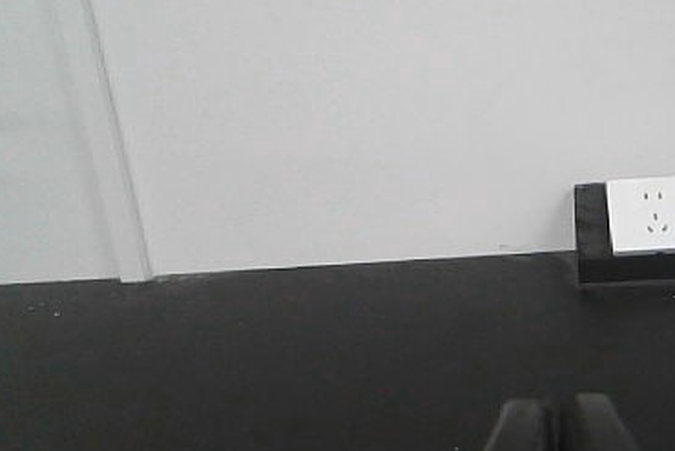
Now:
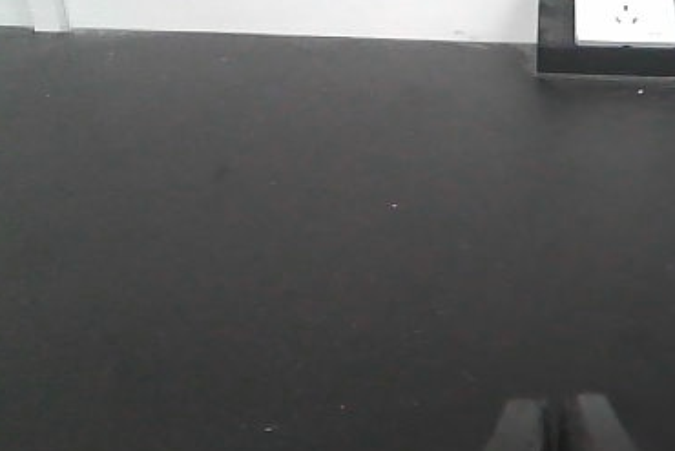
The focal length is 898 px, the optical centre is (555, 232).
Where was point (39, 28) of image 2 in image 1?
[125, 279]
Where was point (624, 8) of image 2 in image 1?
[654, 217]
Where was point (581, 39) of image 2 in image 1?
[617, 249]
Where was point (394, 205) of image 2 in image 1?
[457, 445]
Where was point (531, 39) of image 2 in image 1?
[570, 247]
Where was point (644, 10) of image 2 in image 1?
[673, 217]
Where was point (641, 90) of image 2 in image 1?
out of view
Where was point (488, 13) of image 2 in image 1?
[528, 226]
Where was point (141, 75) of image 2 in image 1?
[220, 323]
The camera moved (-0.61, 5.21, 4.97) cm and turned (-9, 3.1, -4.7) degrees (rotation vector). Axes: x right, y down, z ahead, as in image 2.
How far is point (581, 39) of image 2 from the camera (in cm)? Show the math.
Same point in image 1: (617, 249)
Lens distortion: small
Without the rotation = (617, 249) rotated by (9, -3.1, 4.7) degrees = (573, 110)
Parallax in y = 110 − 39 = 71 px
Pixels from centre = 110 − 232 = -122 px
Depth = (focal length × move down − pixels from centre × move ahead) ÷ parallax = (898 × 5.21 − (-122) × 4.97) ÷ 71 = (4678.58 − (-606.34)) ÷ 71 = 5284.92 ÷ 71 = 74.4 cm
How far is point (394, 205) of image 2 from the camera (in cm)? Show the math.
Same point in image 1: (457, 445)
Lens distortion: small
Without the rotation = (457, 445) rotated by (9, -3.1, 4.7) degrees = (399, 291)
Parallax in y = 291 − 205 = 86 px
Pixels from centre = 291 − 232 = 59 px
Depth = (focal length × move down − pixels from centre × move ahead) ÷ parallax = (898 × 5.21 − 59 × 4.97) ÷ 86 = (4678.58 − 293.23) ÷ 86 = 4385.35 ÷ 86 = 51.0 cm
